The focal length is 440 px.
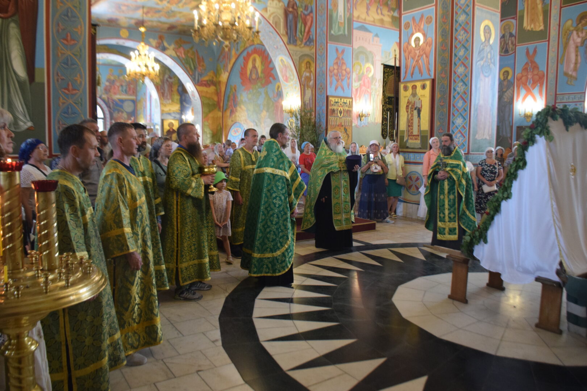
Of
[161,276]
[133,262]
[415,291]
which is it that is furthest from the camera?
[415,291]

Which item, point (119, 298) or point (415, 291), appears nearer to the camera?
point (119, 298)

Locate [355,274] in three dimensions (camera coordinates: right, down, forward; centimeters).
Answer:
(78, 100, 558)

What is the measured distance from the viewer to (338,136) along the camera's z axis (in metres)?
6.77

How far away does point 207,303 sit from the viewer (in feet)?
15.1

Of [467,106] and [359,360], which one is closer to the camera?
[359,360]

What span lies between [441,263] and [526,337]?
240 cm

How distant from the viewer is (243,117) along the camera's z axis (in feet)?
57.2

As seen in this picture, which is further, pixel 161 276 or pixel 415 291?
pixel 415 291

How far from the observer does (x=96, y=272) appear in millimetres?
1568

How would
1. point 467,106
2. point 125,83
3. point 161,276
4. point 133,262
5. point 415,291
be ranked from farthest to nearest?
point 125,83
point 467,106
point 415,291
point 161,276
point 133,262

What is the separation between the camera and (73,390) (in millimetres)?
2420

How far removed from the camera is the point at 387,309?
174 inches

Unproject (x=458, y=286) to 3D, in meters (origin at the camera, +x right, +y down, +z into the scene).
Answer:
(1.72, 0.95, 4.61)

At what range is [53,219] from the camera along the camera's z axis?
155 centimetres

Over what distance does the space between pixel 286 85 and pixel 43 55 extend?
294 inches

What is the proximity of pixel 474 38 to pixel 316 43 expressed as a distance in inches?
156

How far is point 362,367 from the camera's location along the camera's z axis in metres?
3.23

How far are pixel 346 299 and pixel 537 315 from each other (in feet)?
6.01

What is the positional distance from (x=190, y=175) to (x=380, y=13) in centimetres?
1359

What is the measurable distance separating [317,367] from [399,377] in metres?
0.58

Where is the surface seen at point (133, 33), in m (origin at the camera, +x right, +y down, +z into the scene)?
(-6.37, -6.42, 17.55)

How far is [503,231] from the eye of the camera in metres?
4.34
